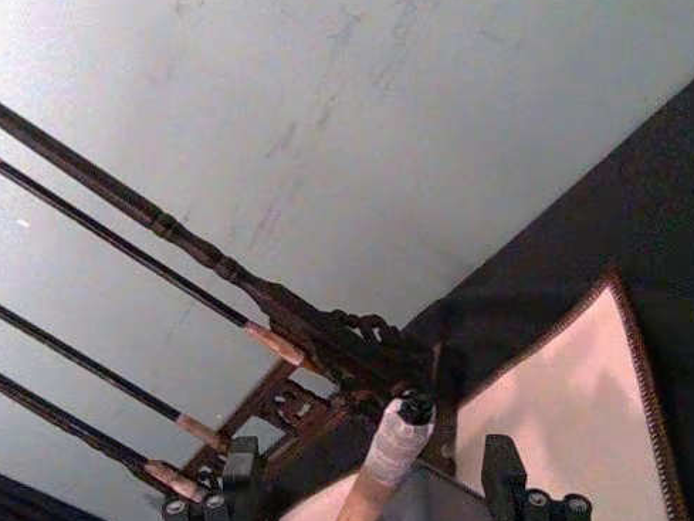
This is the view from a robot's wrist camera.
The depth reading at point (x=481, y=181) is 40.7 cm.
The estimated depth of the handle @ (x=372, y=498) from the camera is 18.5 cm.
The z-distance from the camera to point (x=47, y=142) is 28.8 cm.
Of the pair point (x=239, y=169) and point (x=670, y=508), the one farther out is point (x=239, y=169).
